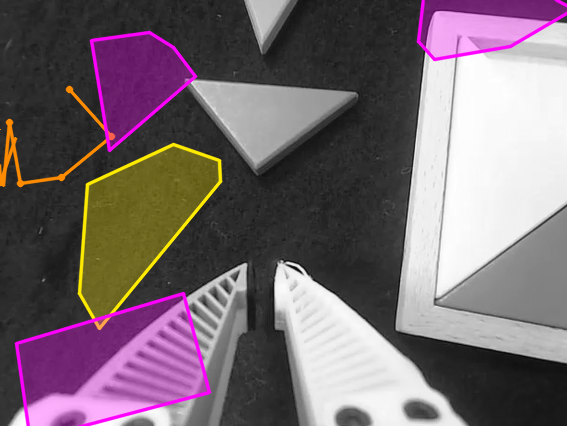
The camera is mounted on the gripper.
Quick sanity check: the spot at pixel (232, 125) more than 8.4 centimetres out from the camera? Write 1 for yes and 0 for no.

1

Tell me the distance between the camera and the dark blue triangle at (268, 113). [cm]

15.2 centimetres

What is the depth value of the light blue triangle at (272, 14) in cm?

16.4 centimetres

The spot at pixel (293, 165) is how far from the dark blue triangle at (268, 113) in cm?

2.1 centimetres

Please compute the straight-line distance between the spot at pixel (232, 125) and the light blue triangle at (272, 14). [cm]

4.9 centimetres

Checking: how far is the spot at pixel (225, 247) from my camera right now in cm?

15.1 centimetres

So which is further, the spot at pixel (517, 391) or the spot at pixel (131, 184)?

the spot at pixel (131, 184)

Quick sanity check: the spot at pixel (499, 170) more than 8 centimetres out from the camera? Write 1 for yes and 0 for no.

1

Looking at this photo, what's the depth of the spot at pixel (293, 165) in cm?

15.6 centimetres

